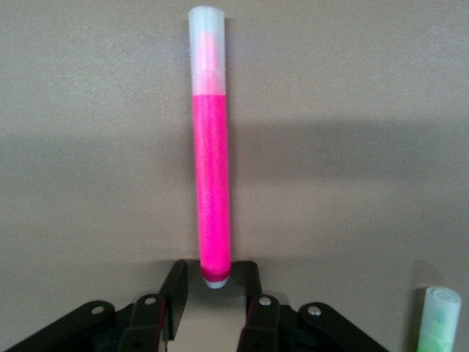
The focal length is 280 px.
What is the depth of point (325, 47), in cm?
13.0
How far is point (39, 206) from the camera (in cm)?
15.1
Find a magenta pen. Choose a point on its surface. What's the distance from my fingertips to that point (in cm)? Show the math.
Where the fingertips would meet: pixel (217, 280), depth ~ 16.4 cm
Magenta pen: pixel (206, 18), depth ~ 11.9 cm
Ahead = object depth - fingertip depth = 11.9 - 16.4 = -4.5 cm
Right of the fingertips ~ -0.2 cm
Down from the fingertips ~ -12.7 cm
Total distance = sqrt(ahead**2 + right**2 + down**2) = sqrt((-4.5)**2 + (-0.2)**2 + (-12.7)**2) = 13.5 cm
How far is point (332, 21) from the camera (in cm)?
12.8
